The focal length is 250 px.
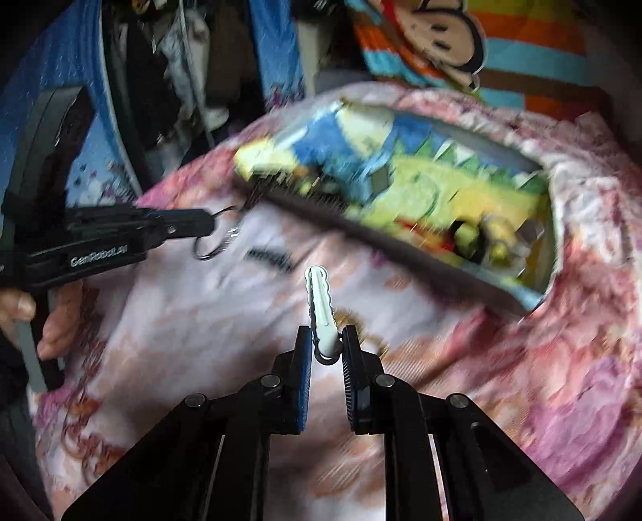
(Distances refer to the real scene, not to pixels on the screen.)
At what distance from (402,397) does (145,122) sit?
96.6 cm

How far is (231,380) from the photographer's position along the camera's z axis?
131 millimetres

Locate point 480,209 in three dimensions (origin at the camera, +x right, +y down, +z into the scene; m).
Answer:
(0.167, -0.065, 0.217)

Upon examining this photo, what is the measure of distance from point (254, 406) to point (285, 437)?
0.214 feet

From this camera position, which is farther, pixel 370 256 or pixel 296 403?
pixel 370 256

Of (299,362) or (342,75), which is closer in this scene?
(299,362)

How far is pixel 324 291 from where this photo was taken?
133 millimetres

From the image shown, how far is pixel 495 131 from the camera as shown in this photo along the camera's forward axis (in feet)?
1.575

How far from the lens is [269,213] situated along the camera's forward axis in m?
0.252

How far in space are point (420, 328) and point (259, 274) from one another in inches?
5.37

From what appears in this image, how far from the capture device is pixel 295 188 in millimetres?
239

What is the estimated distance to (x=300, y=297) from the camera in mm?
193

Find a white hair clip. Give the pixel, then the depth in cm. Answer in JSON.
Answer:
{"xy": [318, 301], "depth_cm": 12.8}

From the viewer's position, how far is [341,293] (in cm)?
19.3

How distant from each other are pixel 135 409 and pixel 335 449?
0.121 meters

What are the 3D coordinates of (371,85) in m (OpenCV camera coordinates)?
(0.154, -0.584, 0.606)

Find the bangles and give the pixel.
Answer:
[216, 249]

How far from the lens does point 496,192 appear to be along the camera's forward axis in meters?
0.225

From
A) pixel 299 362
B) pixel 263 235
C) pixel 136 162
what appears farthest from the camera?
pixel 136 162
